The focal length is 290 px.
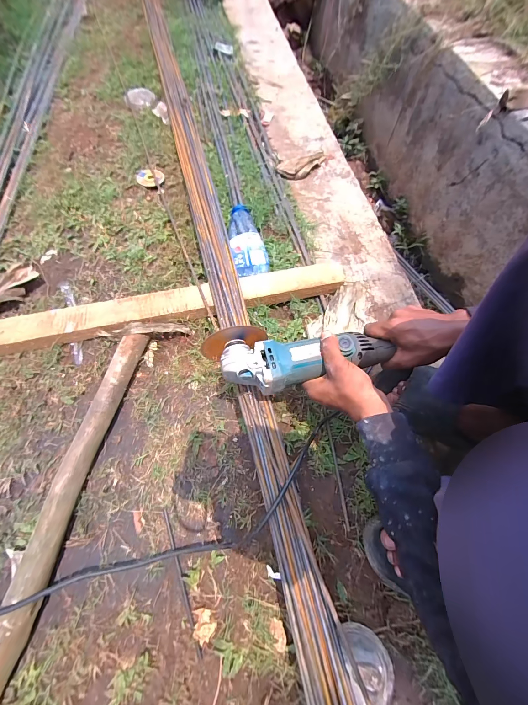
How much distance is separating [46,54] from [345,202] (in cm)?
110.5

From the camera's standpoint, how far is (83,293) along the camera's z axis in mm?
575

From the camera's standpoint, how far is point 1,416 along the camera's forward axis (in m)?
0.462

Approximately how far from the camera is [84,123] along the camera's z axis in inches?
31.88

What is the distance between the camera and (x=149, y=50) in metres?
0.972

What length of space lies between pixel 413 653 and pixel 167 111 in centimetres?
125.8

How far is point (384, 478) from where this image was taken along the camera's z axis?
0.307 metres

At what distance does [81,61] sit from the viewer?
93.1 centimetres

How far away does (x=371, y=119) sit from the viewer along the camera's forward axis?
4.807 feet

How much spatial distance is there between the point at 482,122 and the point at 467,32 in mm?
453

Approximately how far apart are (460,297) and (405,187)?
24.04 inches

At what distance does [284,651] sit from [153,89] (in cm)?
136.4

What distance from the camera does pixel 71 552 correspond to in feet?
1.329

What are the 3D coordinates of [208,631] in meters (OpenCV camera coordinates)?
(-0.073, 0.369, 0.377)

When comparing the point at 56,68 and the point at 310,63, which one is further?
the point at 310,63

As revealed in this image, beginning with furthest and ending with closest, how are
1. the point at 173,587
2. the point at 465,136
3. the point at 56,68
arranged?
the point at 465,136 → the point at 56,68 → the point at 173,587

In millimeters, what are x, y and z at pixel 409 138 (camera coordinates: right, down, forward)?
(648, -951, 1267)

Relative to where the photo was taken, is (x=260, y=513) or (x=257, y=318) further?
(x=257, y=318)

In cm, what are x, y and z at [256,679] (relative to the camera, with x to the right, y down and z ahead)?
(-1.0, 41.6, 36.4)

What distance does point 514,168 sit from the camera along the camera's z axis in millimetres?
891

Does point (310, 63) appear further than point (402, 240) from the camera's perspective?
Yes

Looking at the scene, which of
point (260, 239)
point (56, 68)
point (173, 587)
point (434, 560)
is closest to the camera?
point (434, 560)

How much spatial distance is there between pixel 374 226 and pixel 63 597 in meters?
0.883
